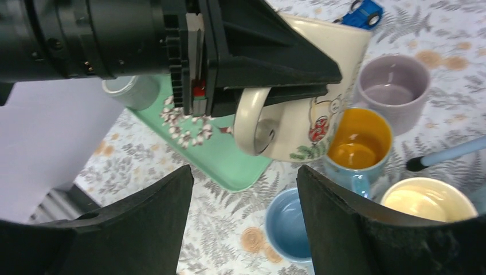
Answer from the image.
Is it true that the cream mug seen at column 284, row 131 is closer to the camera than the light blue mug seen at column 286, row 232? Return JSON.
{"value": "yes"}

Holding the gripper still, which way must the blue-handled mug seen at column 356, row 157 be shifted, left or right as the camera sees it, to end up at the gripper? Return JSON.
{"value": "left"}

